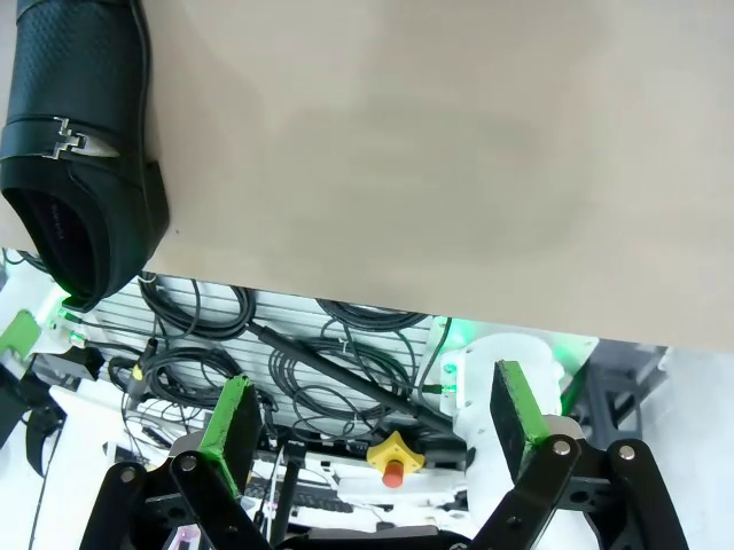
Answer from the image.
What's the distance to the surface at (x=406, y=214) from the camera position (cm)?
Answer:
Close to 27.6 centimeters.
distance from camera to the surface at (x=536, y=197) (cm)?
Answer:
About 25.2 centimeters from the camera.
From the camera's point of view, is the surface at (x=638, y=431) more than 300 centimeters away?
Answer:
no
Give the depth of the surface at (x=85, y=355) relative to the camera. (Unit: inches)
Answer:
Looks like 27.5 inches.
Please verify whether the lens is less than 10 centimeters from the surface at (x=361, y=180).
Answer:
no
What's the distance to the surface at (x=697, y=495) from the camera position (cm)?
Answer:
108.1 centimeters or so.
